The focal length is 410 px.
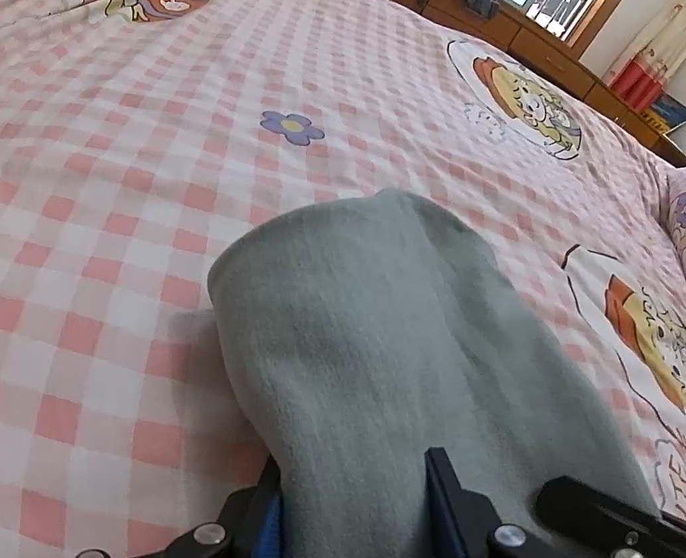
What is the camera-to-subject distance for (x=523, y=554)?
5.8 centimetres

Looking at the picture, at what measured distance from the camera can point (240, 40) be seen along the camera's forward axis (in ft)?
1.36

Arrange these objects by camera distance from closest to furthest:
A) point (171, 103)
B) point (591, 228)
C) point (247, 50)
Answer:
point (171, 103) → point (247, 50) → point (591, 228)

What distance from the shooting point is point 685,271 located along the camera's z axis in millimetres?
644

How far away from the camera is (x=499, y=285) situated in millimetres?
183

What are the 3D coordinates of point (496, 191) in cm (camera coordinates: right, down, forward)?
(15.5, -9.4, 39.2)

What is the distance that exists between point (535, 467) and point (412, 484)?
0.06 m

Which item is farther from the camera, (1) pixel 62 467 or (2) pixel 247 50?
(2) pixel 247 50

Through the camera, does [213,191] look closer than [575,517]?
No

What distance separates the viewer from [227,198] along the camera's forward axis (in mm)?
221

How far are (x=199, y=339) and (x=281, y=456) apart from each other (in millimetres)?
75

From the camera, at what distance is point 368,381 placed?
108 millimetres

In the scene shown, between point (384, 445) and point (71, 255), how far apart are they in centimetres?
15.3

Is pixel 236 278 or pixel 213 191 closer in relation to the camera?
pixel 236 278

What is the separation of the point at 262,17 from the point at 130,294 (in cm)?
51.5

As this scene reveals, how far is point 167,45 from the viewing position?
1.136 feet

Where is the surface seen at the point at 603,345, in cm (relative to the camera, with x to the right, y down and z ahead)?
(21.3, 4.6, 28.2)

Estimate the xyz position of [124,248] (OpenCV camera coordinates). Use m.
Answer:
(-0.099, -0.017, 0.168)

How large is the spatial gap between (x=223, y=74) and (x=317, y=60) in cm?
16.1

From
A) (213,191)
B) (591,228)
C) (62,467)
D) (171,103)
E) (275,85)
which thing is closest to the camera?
(62,467)

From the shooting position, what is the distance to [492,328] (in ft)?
0.54

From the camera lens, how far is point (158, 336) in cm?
14.5

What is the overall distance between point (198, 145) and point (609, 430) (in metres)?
0.28
